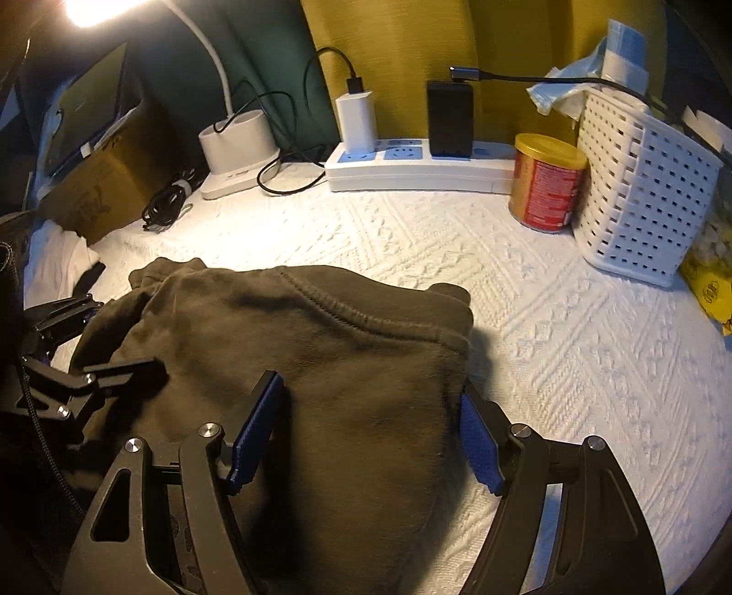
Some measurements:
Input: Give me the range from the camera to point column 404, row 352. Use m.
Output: Somewhere near 0.110 meters.
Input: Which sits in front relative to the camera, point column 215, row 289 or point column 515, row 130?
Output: Point column 215, row 289.
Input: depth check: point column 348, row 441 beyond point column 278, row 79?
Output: No.
